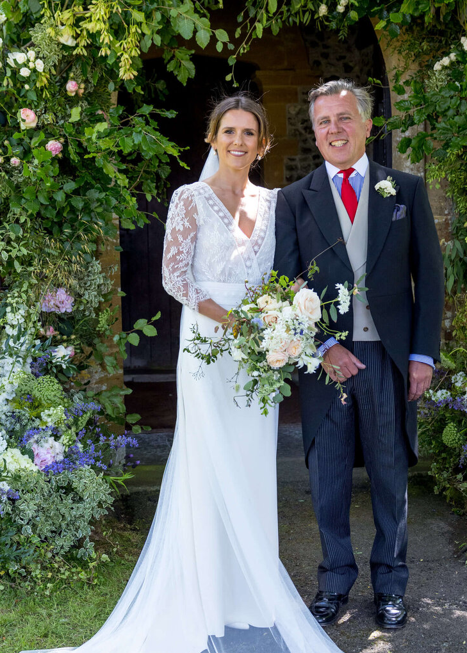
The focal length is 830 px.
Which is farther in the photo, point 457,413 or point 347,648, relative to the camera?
point 457,413

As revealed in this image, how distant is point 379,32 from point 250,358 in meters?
2.59

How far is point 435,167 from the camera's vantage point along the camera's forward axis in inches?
172

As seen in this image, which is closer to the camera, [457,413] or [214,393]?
[214,393]

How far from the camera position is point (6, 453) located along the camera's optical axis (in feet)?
11.2

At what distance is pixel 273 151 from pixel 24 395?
15.3ft

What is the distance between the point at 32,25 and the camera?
3.84 meters

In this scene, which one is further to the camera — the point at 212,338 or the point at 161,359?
the point at 161,359

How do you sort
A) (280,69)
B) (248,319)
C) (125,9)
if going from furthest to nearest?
(280,69)
(125,9)
(248,319)

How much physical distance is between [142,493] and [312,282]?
2164 millimetres

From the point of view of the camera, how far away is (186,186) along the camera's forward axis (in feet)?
10.1

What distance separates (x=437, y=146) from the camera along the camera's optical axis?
458 cm

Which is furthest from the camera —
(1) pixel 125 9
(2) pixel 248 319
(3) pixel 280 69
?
(3) pixel 280 69

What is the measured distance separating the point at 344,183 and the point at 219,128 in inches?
20.1

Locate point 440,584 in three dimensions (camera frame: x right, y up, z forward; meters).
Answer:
(0.88, -1.10, 3.55)

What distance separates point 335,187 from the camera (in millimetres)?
3119

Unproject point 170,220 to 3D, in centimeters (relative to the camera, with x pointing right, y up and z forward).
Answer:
(-24, 40, 312)

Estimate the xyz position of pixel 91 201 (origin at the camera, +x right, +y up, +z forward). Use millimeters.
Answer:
(-680, 601, 3944)

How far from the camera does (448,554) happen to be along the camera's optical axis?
12.8 feet

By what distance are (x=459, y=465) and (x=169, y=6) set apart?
272cm

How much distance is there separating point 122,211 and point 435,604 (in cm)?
226

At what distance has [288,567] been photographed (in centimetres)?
381

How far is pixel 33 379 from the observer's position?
3689 millimetres
